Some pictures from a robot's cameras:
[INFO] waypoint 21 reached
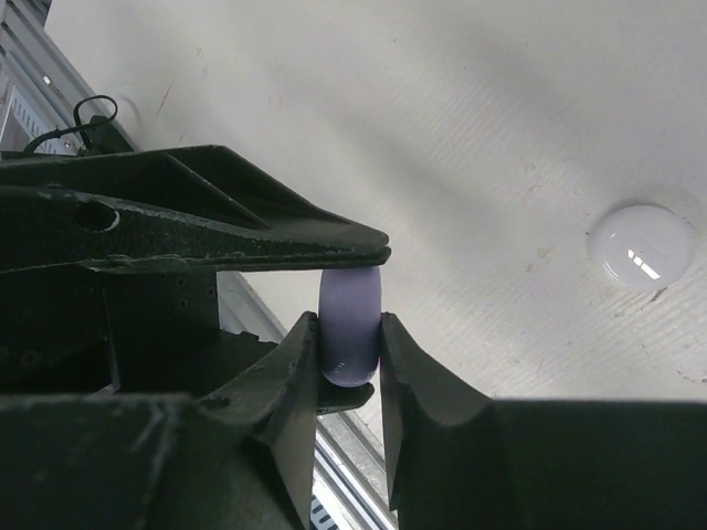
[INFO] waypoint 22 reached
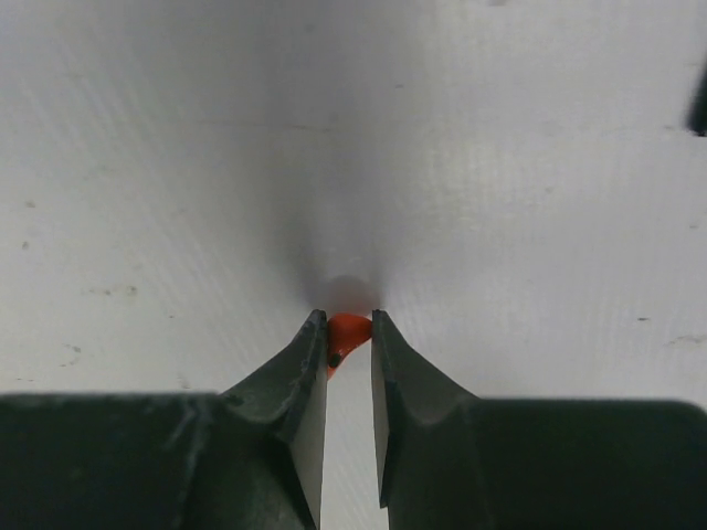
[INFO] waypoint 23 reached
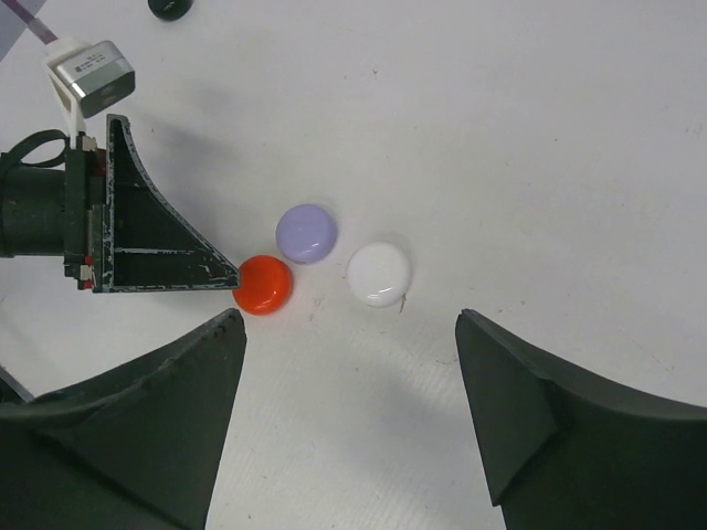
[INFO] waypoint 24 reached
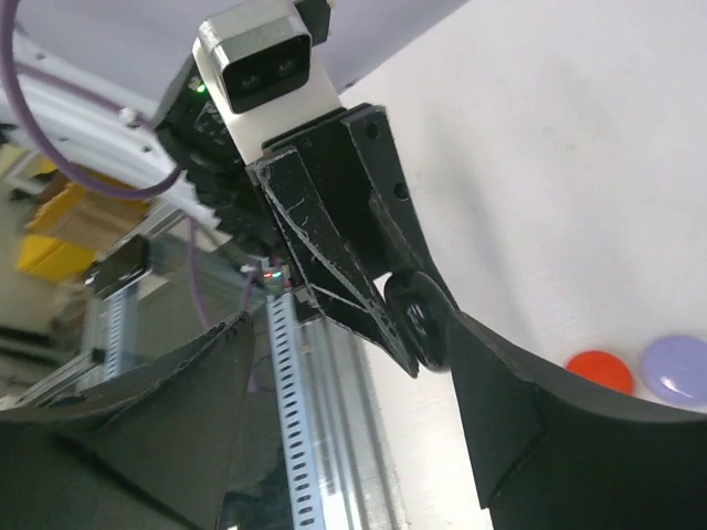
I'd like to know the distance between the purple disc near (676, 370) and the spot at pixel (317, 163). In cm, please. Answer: 28 cm
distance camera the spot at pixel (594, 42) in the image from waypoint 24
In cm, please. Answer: 44 cm
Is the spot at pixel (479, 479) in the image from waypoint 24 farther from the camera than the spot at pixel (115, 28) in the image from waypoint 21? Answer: No
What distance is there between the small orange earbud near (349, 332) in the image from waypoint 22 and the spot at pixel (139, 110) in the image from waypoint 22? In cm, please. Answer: 9 cm
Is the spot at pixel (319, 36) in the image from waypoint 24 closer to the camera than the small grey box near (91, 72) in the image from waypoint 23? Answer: Yes
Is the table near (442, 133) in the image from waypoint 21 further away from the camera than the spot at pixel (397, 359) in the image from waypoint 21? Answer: Yes
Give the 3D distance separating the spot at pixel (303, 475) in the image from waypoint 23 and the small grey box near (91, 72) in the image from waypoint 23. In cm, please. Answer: 30 cm
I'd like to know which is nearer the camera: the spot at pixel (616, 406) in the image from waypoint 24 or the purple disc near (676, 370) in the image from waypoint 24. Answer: The spot at pixel (616, 406) in the image from waypoint 24
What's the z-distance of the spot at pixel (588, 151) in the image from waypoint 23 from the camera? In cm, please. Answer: 32 cm
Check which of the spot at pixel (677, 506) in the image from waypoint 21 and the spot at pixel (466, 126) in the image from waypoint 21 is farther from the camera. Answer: The spot at pixel (466, 126) in the image from waypoint 21
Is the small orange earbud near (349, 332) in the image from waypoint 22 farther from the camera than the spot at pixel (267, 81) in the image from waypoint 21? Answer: No
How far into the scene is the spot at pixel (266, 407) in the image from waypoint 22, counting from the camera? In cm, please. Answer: 7 cm
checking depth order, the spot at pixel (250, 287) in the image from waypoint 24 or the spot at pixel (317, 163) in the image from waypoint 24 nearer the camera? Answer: The spot at pixel (317, 163) in the image from waypoint 24
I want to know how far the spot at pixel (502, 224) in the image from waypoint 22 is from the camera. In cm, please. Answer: 14 cm
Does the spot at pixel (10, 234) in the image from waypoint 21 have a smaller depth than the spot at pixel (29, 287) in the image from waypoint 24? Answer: Yes
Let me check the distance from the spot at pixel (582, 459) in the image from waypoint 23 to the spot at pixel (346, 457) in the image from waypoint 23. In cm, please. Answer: 26 cm
